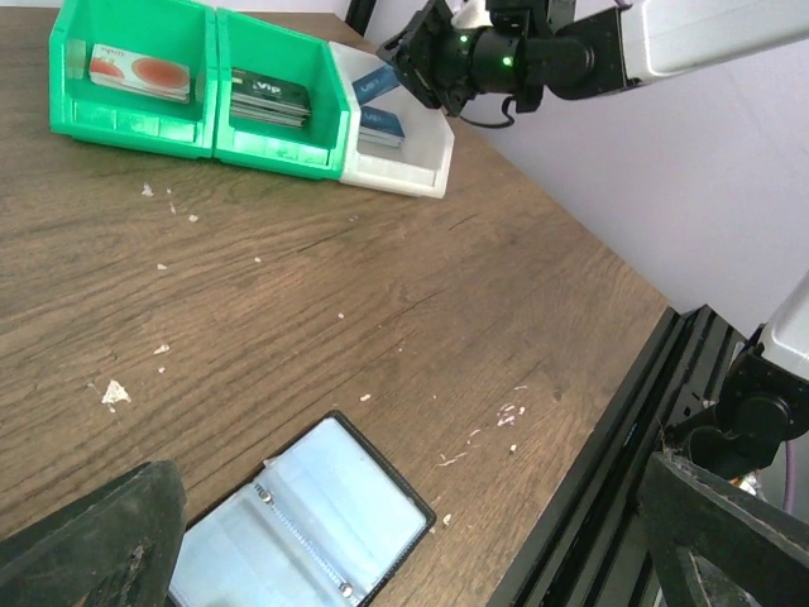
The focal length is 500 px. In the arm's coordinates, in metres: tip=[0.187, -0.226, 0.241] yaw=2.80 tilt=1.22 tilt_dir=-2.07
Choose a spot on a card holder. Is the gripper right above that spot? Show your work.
Card holder: at (316, 534)
Where the gripper would land: below the picture
Error right in the picture ≈ 0.032 m
Error up in the picture ≈ 0.065 m
Picture right, in the arm's axes = (cos(yaw), sin(yaw)) = (cos(2.80), sin(2.80)) = (-0.942, 0.335)
Picture up, in the arm's axes = (-sin(yaw), cos(yaw)) = (-0.335, -0.942)
Move = error right · picture right + error up · picture up = 0.032 · (-0.942, 0.335) + 0.065 · (-0.335, -0.942) = (-0.052, -0.051) m
New position = tip + move = (0.187, -0.226) + (-0.052, -0.051) = (0.135, -0.277) m
Length of the move = √((-0.052)² + (-0.051)²) = 0.073 m
Lined up (within 0.02 m)? 0.073 ≥ 0.02, so no
